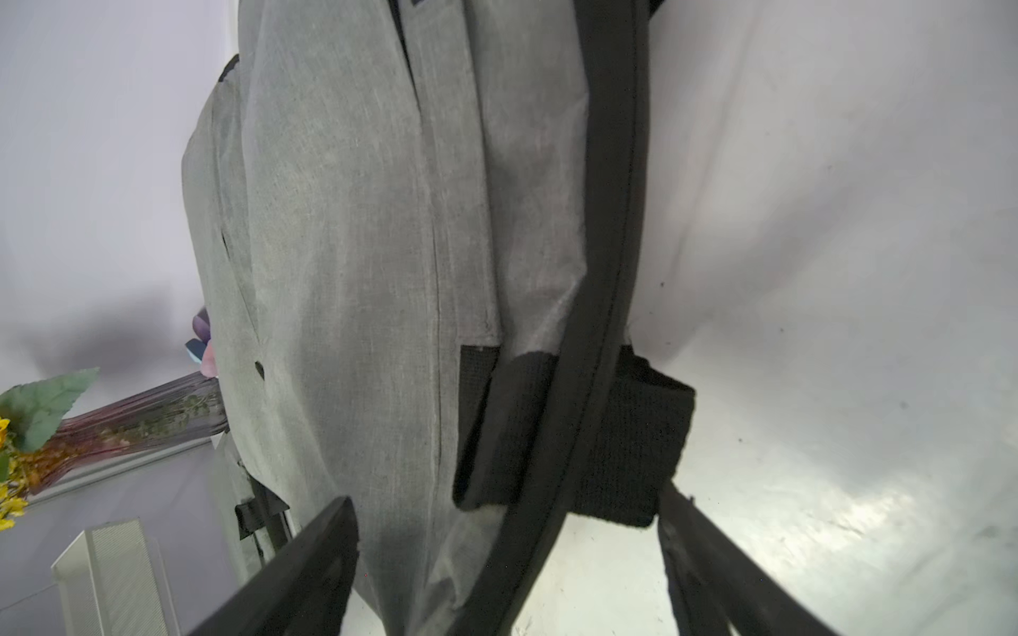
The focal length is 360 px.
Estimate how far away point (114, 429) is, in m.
0.509
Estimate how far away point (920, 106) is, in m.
0.089
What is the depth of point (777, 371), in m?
0.117
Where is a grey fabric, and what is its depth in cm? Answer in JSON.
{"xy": [383, 200], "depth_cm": 13.6}
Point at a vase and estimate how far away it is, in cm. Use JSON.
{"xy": [175, 414], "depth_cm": 56.1}
